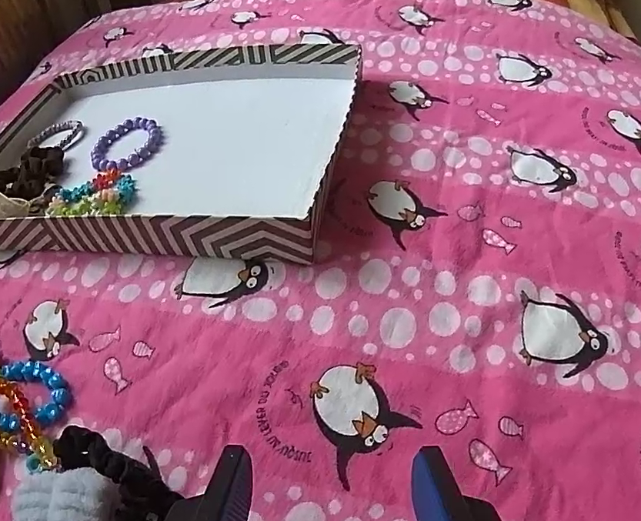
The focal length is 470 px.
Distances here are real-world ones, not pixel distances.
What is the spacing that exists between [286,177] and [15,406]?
0.737ft

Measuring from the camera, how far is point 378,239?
0.922 ft

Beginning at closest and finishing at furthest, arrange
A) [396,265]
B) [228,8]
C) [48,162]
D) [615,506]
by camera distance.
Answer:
[615,506] → [396,265] → [48,162] → [228,8]

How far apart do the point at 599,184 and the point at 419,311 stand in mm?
186

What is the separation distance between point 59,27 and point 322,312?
0.809m

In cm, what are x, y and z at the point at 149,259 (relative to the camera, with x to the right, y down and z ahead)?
(-10.7, -0.3, 28.5)

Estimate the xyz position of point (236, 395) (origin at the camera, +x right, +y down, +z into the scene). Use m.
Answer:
(-0.041, 0.065, 0.220)

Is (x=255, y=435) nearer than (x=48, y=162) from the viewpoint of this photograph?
Yes

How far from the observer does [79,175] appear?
1.175 ft

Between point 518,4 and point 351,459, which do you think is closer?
point 351,459

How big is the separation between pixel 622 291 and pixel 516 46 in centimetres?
29.0

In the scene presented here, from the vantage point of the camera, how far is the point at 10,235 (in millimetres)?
291

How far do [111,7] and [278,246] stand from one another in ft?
2.701

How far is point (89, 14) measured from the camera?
2.502 feet

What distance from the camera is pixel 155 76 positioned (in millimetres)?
434

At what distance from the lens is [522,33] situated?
0.427 m

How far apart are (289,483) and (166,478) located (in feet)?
0.193

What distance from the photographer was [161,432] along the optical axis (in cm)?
21.0

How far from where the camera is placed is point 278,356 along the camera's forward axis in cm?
23.3

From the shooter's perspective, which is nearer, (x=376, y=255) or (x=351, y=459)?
(x=351, y=459)

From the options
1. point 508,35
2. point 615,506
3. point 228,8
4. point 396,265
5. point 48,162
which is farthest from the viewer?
point 228,8

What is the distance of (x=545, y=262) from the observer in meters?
0.261

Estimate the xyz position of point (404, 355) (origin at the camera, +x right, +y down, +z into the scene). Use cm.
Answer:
(4.2, 4.6, 22.8)
